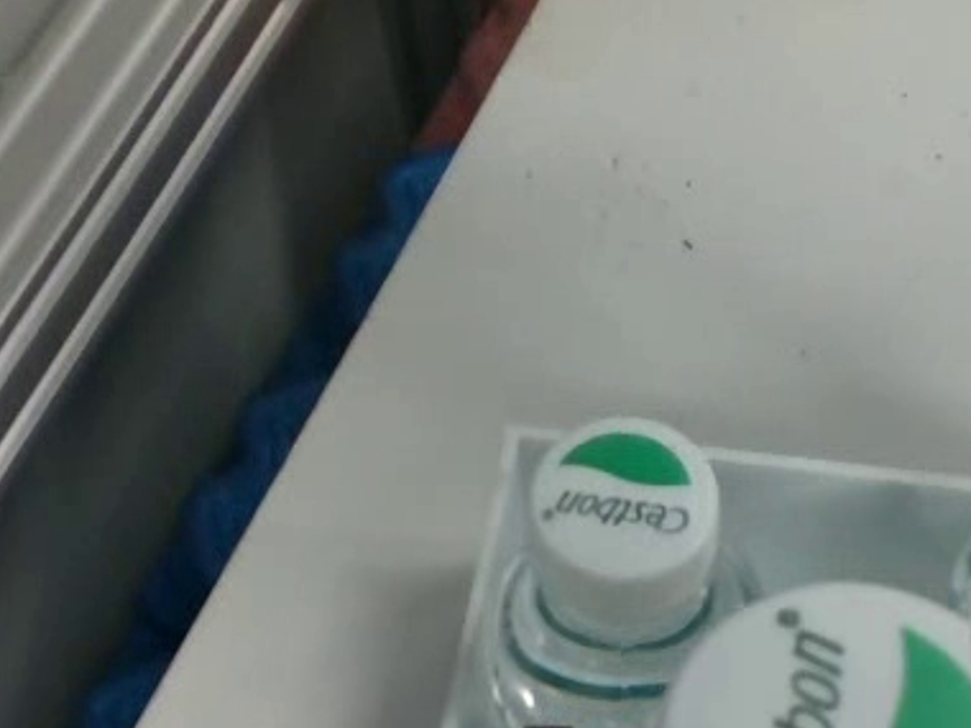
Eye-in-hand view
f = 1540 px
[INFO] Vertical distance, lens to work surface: 16.3 inches
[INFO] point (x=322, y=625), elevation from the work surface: 0.0 inches
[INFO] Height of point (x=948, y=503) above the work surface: 3.0 inches
